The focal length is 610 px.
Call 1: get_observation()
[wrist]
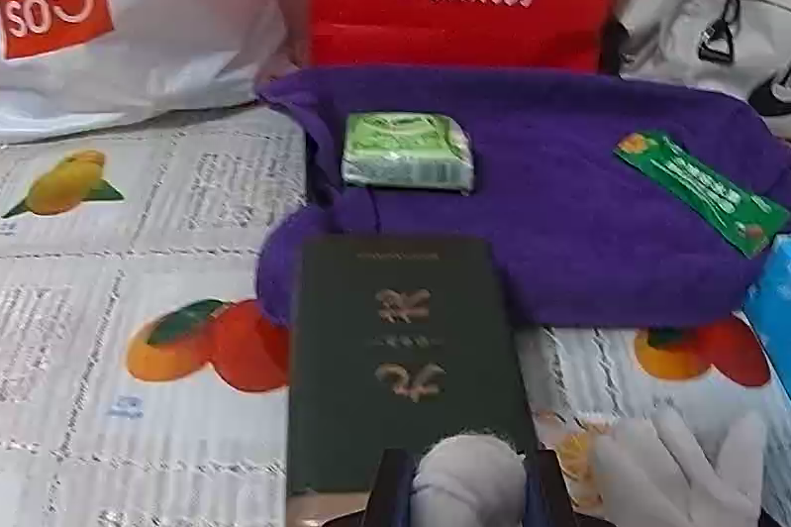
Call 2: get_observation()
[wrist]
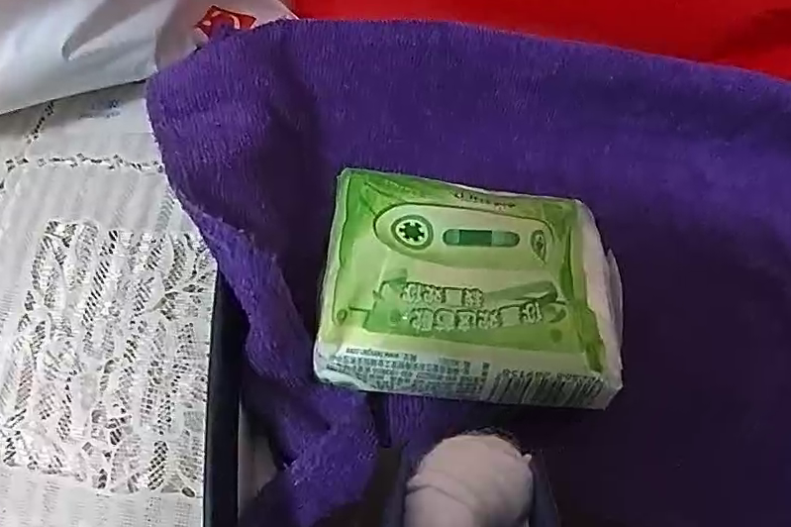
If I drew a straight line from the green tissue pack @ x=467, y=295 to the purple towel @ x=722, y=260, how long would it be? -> 106 mm.
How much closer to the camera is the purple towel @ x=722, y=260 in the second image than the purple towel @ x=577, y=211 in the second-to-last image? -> 165 mm.
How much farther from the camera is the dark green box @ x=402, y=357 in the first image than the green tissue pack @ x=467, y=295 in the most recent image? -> 61 mm.
